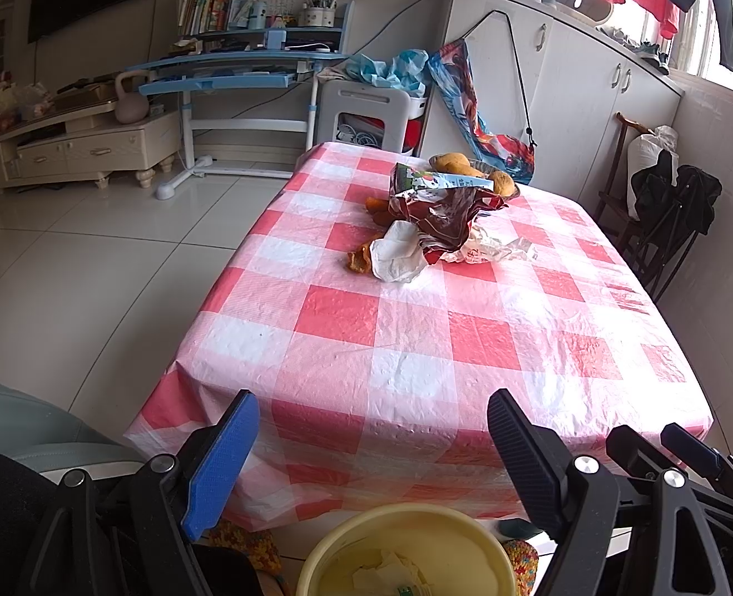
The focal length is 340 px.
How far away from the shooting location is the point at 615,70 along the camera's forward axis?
2.935ft

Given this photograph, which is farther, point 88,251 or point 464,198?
point 88,251

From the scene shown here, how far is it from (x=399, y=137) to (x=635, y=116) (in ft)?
3.601

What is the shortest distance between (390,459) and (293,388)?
0.285 ft

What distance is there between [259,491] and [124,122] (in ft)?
5.040

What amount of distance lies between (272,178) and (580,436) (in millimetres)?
1469

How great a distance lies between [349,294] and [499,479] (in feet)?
0.637

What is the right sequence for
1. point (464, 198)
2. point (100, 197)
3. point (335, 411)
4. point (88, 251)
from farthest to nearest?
point (100, 197) > point (88, 251) > point (464, 198) > point (335, 411)

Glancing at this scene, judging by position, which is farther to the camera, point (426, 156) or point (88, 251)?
point (426, 156)

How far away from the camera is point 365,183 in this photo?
1.428 feet

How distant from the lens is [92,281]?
0.790 meters

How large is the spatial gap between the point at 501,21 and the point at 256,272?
4.257ft

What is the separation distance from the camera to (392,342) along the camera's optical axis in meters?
0.234

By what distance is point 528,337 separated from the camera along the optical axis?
258mm

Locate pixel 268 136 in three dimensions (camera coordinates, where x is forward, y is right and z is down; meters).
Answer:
(1.452, -0.463, -0.767)

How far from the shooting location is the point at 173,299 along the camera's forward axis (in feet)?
2.615

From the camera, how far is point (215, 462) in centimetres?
7.9

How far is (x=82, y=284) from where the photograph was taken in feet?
2.540

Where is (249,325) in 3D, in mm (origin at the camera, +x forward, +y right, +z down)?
(223, -80, 18)

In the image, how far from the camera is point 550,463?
0.070 meters

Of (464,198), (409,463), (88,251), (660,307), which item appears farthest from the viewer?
(660,307)

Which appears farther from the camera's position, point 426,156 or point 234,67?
point 426,156

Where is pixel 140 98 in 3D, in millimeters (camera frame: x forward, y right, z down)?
(1031, -960, -849)
